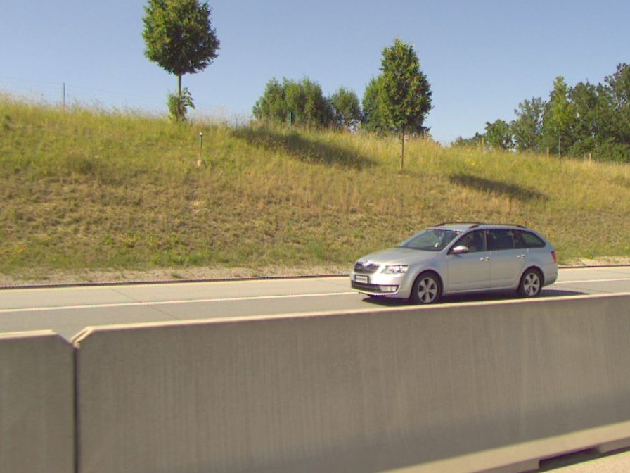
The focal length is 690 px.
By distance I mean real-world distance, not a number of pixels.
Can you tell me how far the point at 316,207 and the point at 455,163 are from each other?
11.6 m

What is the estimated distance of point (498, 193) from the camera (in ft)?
98.9

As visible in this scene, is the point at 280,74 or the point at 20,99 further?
the point at 280,74

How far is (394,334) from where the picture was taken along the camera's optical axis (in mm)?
4063

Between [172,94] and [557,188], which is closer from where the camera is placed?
[172,94]

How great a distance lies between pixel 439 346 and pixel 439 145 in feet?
109

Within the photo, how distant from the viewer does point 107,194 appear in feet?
71.2

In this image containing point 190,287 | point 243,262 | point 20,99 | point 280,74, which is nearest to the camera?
point 190,287

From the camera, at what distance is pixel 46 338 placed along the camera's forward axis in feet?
28.6

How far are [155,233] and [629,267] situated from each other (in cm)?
1426

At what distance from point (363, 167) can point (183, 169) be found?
8.32 metres

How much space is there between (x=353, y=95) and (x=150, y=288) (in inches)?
1672

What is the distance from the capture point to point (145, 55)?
2830cm

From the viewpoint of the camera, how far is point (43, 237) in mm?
18744

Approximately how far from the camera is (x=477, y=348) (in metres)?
4.36

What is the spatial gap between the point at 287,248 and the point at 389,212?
5.96 m

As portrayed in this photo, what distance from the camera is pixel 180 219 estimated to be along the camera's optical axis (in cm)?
2138

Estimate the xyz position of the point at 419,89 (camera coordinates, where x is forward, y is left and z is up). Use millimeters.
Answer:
(29801, -4558, 6169)

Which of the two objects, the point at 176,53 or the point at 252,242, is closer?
the point at 252,242

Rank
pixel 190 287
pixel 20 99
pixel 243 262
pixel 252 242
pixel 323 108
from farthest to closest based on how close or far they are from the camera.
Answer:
pixel 323 108 > pixel 20 99 > pixel 252 242 > pixel 243 262 > pixel 190 287

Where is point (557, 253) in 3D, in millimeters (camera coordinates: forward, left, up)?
(14246, -5041, -330)

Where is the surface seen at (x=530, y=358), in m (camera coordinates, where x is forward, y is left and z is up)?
(4.56, -1.42, -0.77)

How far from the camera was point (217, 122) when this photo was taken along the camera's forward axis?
1158 inches
